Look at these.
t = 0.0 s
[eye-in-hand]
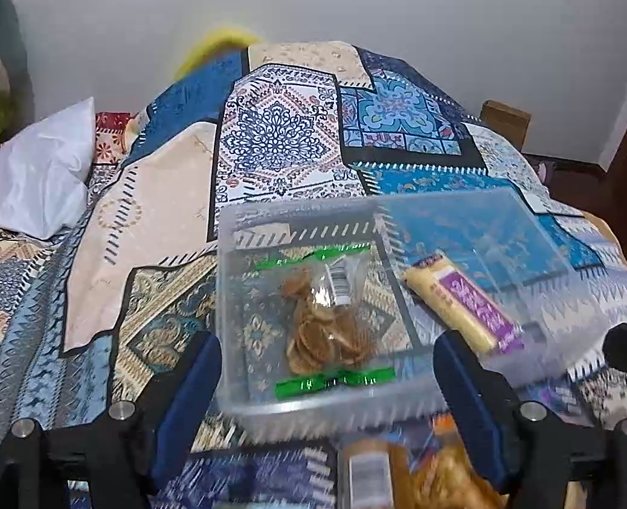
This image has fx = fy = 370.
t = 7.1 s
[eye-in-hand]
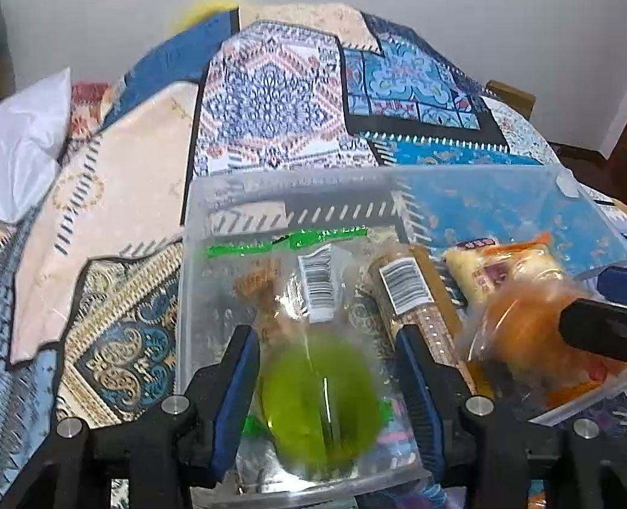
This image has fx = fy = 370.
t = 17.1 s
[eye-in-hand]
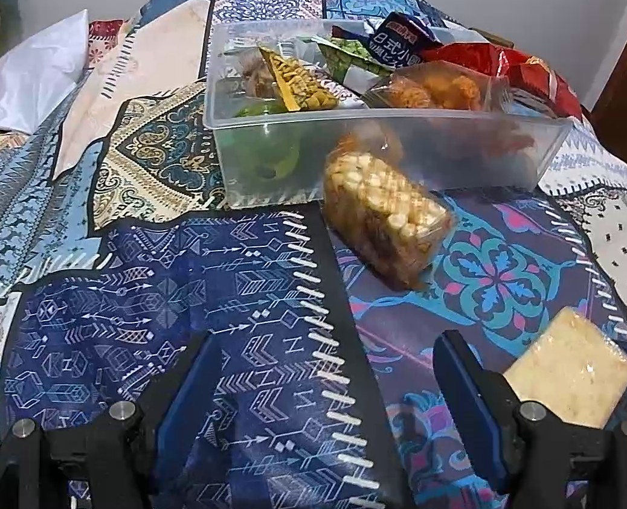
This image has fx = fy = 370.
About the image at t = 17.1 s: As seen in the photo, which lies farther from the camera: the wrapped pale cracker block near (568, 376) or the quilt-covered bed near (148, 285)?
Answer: quilt-covered bed
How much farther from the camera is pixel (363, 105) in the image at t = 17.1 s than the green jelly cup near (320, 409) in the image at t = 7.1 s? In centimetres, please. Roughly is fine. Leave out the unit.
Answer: 12
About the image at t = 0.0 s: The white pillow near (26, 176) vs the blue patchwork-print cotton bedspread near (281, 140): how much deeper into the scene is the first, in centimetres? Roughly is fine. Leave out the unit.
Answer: 14
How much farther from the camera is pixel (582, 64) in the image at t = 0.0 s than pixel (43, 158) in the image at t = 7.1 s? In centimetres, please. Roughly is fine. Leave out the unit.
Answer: 75
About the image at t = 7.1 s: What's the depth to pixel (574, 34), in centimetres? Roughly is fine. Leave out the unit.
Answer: 117
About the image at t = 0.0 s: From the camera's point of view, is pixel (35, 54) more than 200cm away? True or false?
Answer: False
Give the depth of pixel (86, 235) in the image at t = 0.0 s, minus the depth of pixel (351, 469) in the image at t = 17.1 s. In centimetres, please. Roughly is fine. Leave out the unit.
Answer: 22
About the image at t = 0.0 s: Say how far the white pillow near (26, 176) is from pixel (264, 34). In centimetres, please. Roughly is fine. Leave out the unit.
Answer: 98
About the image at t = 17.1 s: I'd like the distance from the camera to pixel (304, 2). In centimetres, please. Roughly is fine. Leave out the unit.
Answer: 48
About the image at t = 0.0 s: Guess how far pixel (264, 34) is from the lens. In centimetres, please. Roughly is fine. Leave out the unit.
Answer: 121
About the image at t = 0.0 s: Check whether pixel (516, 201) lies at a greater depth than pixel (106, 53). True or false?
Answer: False
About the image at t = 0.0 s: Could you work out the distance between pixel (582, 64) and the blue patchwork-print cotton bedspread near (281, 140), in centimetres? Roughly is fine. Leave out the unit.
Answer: 178
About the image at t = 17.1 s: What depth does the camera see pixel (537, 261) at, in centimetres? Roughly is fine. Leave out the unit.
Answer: 22
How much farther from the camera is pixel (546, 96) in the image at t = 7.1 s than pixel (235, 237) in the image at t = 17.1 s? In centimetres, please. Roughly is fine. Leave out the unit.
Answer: 122
